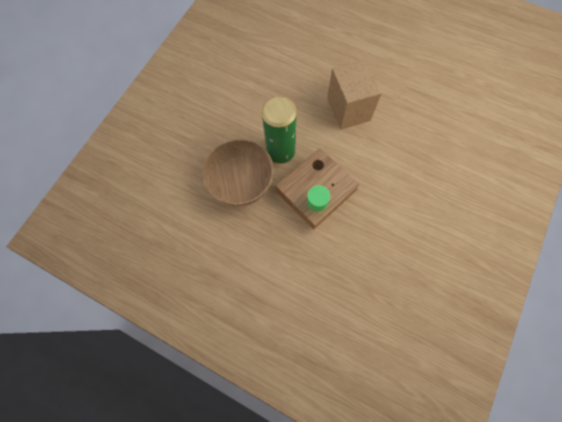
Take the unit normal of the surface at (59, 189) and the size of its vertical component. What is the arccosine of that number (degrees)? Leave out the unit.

0

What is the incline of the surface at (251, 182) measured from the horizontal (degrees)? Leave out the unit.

0

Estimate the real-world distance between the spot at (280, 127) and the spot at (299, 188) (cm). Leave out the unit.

12

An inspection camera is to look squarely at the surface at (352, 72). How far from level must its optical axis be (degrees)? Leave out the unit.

90

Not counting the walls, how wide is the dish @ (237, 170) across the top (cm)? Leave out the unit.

12

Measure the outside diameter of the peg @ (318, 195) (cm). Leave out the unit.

4

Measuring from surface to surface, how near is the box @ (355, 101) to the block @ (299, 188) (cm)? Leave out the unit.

7

